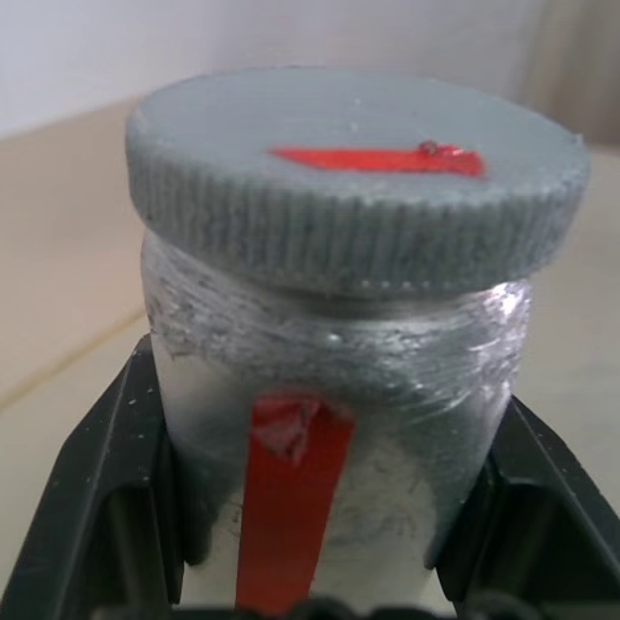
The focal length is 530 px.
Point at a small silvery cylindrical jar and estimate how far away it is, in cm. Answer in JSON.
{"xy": [257, 315], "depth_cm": 5.3}
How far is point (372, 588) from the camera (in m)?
0.067
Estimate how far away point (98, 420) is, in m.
0.067
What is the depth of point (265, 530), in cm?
6.0
